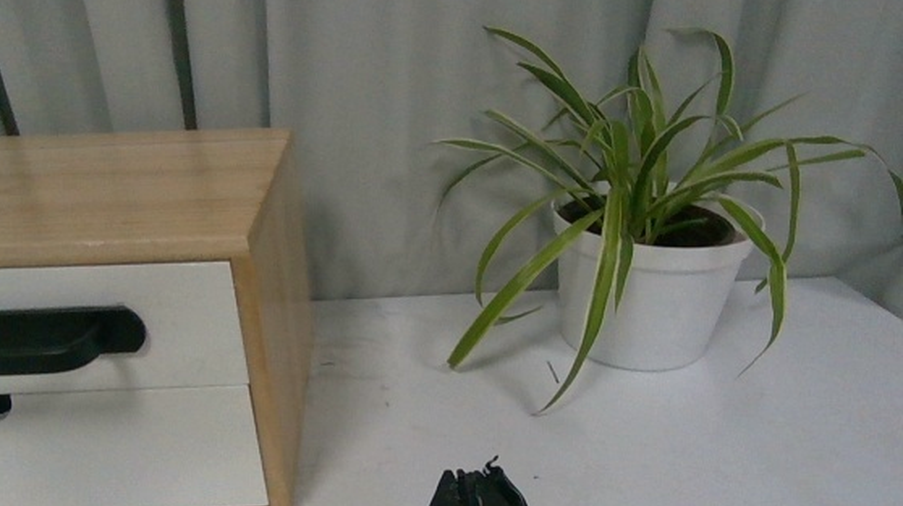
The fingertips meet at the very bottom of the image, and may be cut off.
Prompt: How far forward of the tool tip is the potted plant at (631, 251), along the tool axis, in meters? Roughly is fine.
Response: ~0.39 meters

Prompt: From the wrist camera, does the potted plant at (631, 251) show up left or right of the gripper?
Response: right

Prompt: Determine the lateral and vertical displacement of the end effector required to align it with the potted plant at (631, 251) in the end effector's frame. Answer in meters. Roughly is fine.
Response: right: 0.18 meters, down: 0.12 meters

